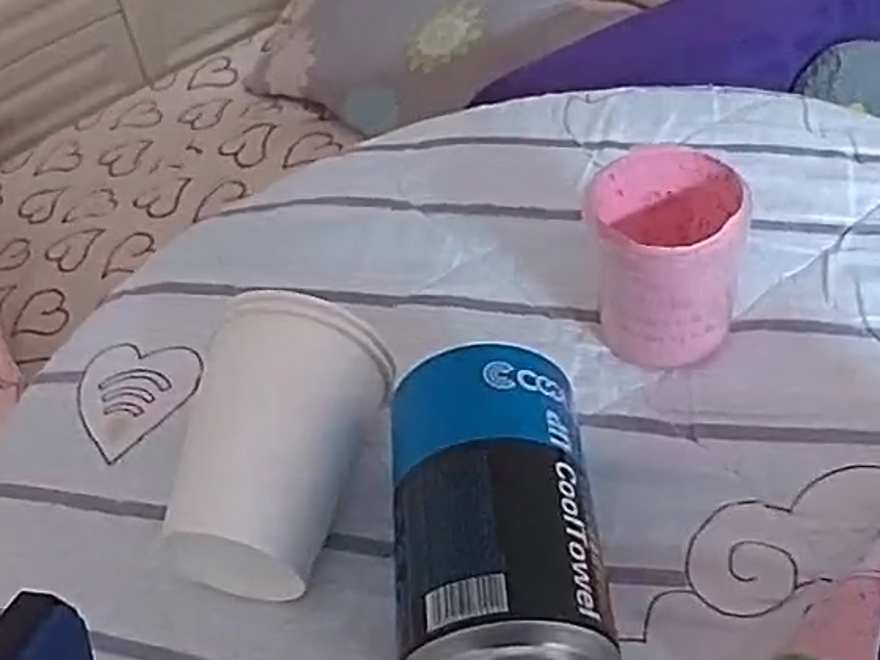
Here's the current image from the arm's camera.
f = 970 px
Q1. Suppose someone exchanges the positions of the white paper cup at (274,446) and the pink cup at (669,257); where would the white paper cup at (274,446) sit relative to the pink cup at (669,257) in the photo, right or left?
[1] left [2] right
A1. 2

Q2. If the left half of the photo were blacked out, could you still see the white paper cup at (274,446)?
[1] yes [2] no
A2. 2

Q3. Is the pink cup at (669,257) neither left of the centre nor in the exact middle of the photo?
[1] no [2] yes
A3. 2

